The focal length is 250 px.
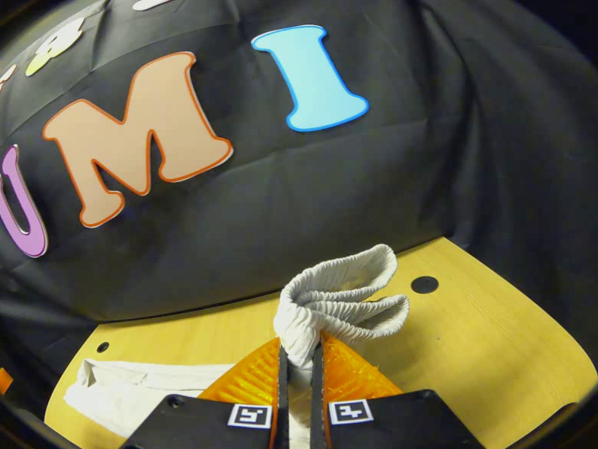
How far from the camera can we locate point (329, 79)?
399 mm

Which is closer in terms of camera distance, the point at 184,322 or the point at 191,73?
the point at 191,73

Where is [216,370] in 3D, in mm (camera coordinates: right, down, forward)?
(-133, 266, 312)

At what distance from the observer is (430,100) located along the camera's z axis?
1.399 feet

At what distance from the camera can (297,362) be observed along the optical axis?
0.109 m

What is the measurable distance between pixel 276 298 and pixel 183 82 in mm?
544

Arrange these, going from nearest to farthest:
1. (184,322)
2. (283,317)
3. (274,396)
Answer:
(274,396), (283,317), (184,322)

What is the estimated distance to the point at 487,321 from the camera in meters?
0.268

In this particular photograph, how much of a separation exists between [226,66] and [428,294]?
612 millimetres

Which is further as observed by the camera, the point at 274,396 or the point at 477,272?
the point at 477,272

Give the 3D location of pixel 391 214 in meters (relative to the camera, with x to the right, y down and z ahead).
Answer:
(0.194, -0.024, 0.488)

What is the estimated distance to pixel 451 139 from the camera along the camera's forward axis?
46.0cm

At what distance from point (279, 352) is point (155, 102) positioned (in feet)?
1.602

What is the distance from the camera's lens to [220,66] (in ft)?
1.177

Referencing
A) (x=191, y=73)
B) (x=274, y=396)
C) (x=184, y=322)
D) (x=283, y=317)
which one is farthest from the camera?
(x=184, y=322)

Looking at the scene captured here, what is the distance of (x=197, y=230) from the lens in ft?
1.478

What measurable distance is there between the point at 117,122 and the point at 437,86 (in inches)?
27.35

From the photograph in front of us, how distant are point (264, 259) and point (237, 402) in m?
0.421

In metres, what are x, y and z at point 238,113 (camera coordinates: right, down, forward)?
(-0.110, -0.233, 0.399)

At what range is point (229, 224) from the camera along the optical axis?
454 mm

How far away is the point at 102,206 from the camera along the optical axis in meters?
0.388

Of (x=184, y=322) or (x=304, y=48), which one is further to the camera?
(x=184, y=322)

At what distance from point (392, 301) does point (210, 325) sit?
0.436 metres
